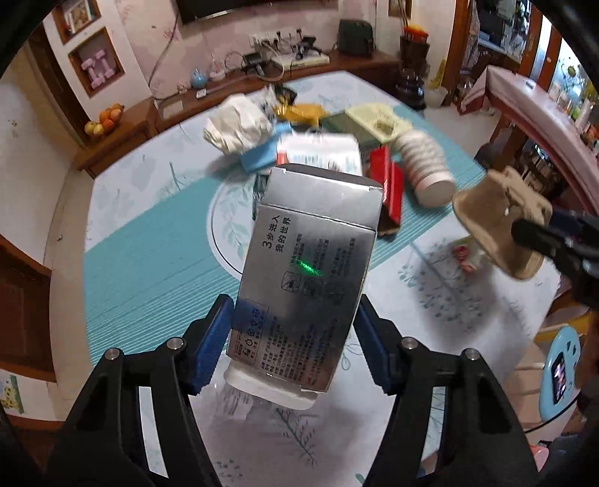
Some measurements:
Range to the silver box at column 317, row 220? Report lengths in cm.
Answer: Around 9.7 cm
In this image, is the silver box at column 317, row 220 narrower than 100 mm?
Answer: Yes
